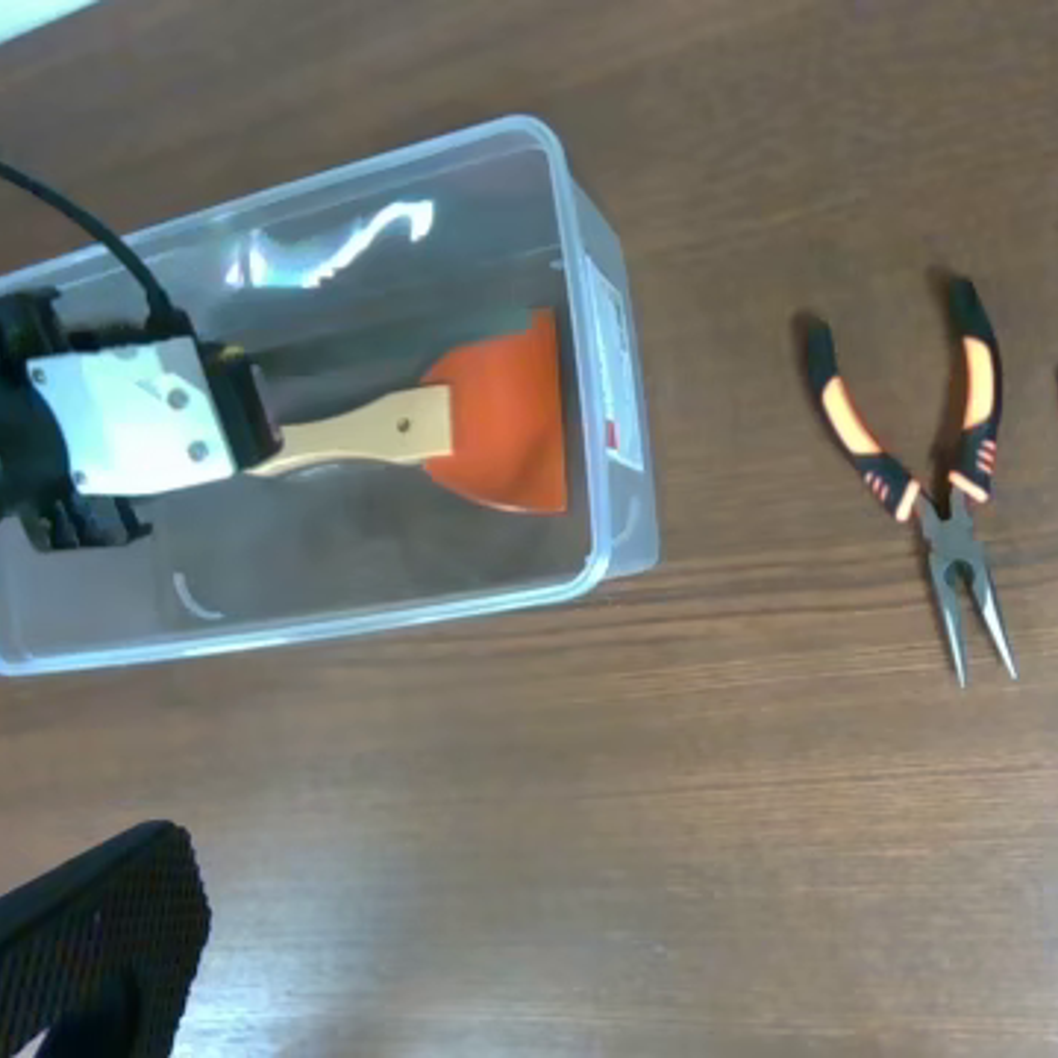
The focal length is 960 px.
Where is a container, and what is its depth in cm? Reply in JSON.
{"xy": [368, 265], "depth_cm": 46.3}
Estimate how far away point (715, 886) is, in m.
0.422
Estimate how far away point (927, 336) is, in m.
0.407
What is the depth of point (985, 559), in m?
0.389
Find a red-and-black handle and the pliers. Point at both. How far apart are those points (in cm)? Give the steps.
Red-and-black handle: at (891, 483), depth ≈ 39.4 cm
Pliers: at (956, 556), depth ≈ 38.9 cm
Offset across the image ≈ 3.9 cm
Depth offset = 39.4 − 38.9 = 0.5 cm
Distance = √(offset across the image² + depth offset²) = √(3.9² + 0.5²) = 3.9 cm
